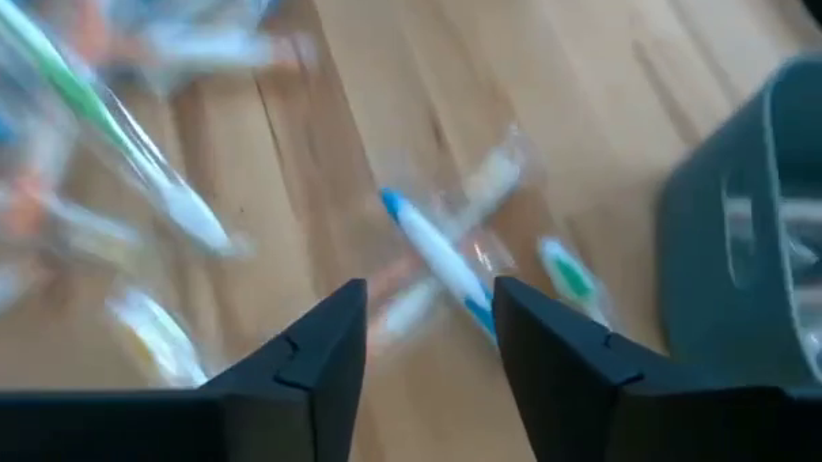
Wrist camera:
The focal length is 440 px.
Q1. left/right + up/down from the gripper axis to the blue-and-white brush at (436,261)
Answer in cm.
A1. Shift 0.8 centimetres right and 3.7 centimetres down.

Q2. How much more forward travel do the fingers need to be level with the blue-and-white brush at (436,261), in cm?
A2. Looks like 9.2 centimetres.

